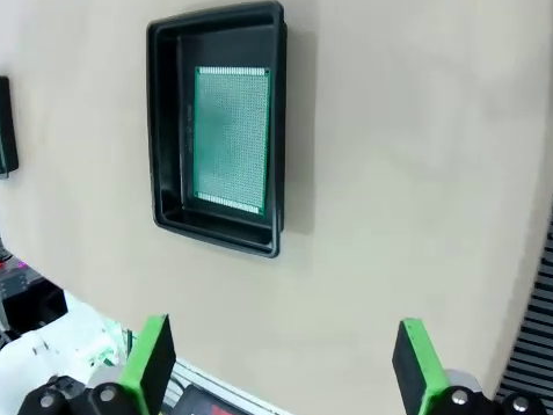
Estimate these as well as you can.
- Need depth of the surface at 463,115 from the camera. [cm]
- 23.8cm.
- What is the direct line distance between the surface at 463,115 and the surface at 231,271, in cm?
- 24.6cm.
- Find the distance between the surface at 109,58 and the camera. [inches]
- 16.3in.
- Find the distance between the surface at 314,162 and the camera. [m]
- 0.307m.
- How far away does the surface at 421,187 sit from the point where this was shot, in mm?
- 265mm.
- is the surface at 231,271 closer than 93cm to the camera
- Yep.
